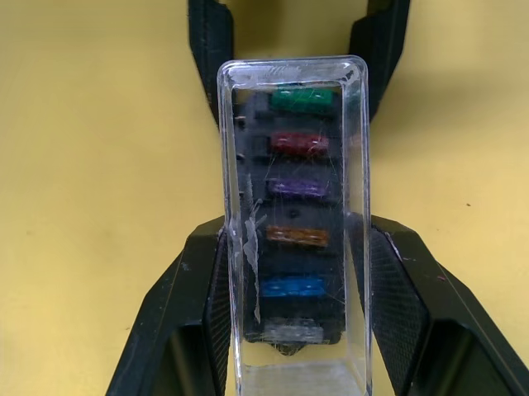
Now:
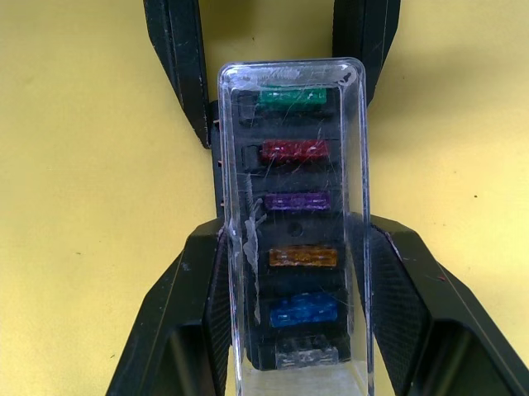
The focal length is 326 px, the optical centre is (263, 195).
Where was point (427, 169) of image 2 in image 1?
[427, 177]
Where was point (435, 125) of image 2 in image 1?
[436, 138]
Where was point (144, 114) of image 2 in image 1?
[178, 114]
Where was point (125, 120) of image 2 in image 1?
[162, 118]
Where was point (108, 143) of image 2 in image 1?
[146, 138]
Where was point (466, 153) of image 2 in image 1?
[465, 165]
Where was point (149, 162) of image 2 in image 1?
[179, 156]
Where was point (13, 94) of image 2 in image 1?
[72, 92]
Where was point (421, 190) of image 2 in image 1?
[420, 196]
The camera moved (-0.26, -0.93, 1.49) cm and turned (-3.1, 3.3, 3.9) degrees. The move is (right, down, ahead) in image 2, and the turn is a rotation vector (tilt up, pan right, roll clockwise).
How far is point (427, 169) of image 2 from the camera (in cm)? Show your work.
In image 1: (427, 177)
Lens distortion: small
With the camera's turn undone = (427, 177) rotated by (3.1, -3.3, -3.9) degrees = (403, 150)
Parallax in x = 403 - 427 = -24 px
Pixels from centre = 403 - 263 = 140 px
Depth = (focal length · move right - pixels from centre · move ahead) / parallax = (326 · (-0.26) - 140 · 1.49) / (-24) = (-84.76 - 208.6) / (-24) = -293.36 / (-24) = 12.2 cm
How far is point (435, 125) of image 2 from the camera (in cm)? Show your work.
In image 1: (436, 138)
Lens distortion: small
With the camera's turn undone = (436, 138) rotated by (3.1, -3.3, -3.9) degrees = (410, 111)
Parallax in x = 410 - 435 = -25 px
Pixels from centre = 410 - 263 = 147 px
Depth = (focal length · move right - pixels from centre · move ahead) / parallax = (326 · (-0.26) - 147 · 1.49) / (-25) = (-84.76 - 219.03) / (-25) = -303.79 / (-25) = 12.2 cm
